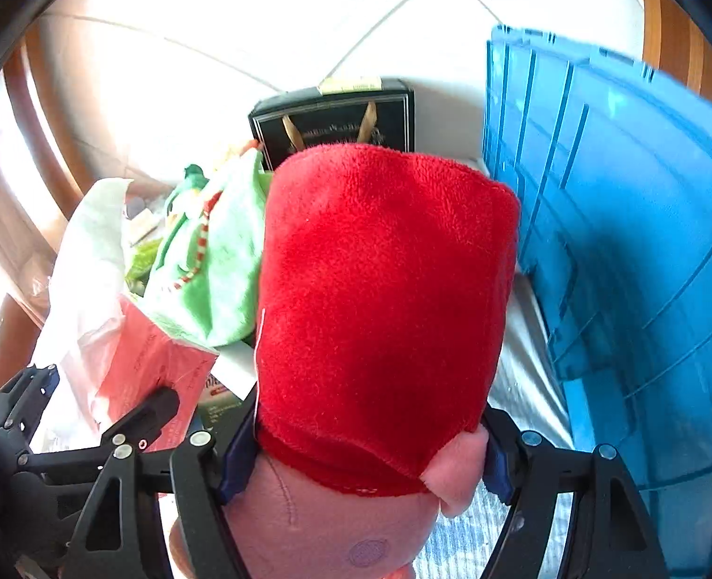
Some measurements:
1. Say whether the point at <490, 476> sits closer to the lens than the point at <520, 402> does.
Yep.
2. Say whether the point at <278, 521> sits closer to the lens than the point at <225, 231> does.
Yep.
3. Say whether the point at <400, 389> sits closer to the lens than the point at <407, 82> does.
Yep.
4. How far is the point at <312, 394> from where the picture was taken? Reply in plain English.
Looking through the camera, the point at <312, 394> is about 3 inches away.
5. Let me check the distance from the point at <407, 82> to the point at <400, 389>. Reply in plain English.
As the crow flies, the point at <407, 82> to the point at <400, 389> is 24 inches.
